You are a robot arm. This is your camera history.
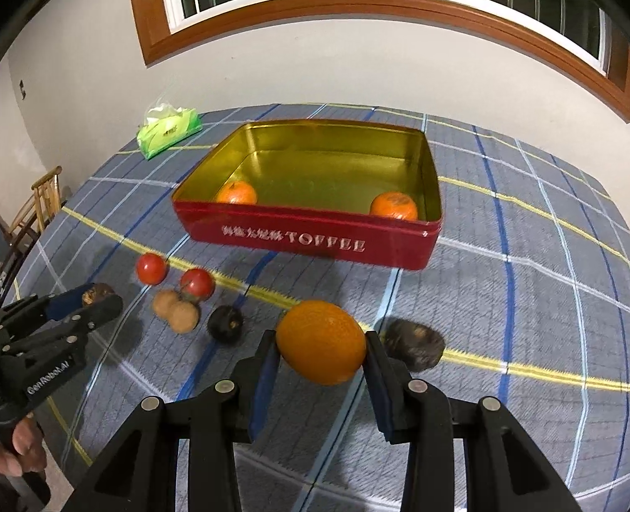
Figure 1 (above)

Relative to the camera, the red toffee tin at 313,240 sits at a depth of 20 centimeters.
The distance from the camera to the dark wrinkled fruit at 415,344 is 13 centimeters.
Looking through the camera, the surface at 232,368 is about 16 centimeters away.
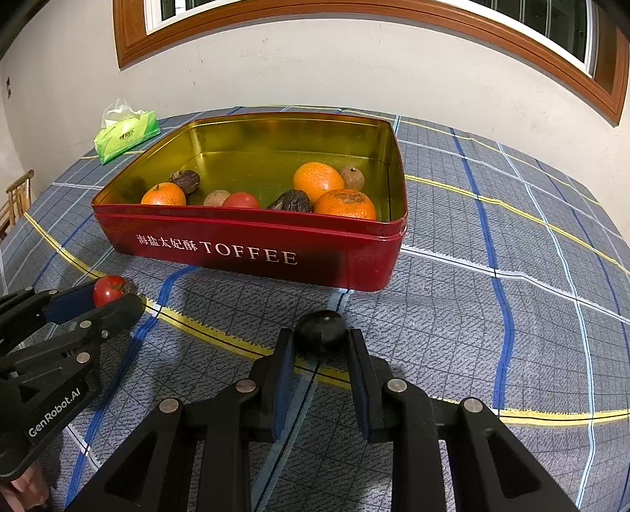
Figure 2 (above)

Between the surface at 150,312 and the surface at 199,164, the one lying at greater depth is the surface at 199,164.
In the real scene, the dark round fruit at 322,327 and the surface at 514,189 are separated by 32 centimeters, point to point.
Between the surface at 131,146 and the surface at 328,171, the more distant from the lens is the surface at 131,146.
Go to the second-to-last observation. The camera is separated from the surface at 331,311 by 11 centimeters.
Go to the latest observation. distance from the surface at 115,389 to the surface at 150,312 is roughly 6 centimeters
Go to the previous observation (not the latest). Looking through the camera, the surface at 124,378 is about 15 centimeters away.
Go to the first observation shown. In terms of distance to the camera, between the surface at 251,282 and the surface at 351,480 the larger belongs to the surface at 251,282.
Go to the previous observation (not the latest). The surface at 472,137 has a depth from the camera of 37 centimeters.
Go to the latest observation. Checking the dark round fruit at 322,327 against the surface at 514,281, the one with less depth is the dark round fruit at 322,327.
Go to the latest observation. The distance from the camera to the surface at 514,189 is 25 centimeters.
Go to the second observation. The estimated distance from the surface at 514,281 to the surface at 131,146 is 59 centimeters.
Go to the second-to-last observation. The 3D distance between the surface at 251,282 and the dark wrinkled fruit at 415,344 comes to 13 centimeters.
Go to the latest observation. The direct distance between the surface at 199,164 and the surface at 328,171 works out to 19 centimeters.
